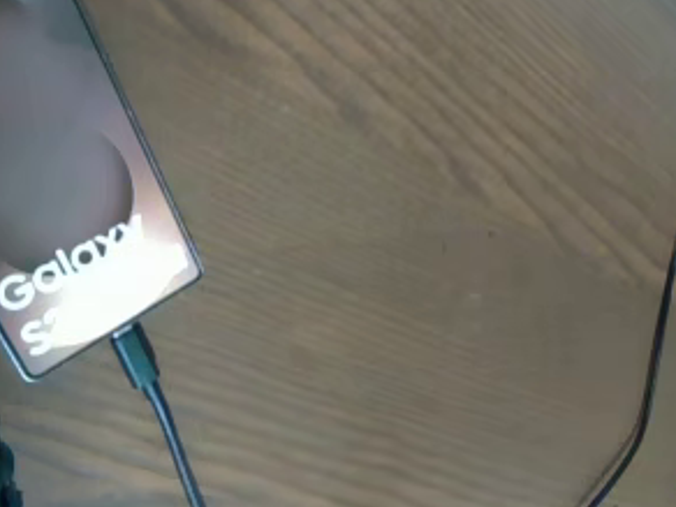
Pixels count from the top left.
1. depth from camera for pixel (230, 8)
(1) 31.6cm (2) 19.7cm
1
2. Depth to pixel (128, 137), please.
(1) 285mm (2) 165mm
1
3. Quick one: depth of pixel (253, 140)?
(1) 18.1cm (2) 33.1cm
2
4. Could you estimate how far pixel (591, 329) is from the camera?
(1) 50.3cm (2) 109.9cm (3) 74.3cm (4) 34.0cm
1
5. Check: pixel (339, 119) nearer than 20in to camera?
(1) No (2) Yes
2
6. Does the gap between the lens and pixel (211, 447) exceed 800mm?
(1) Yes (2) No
2
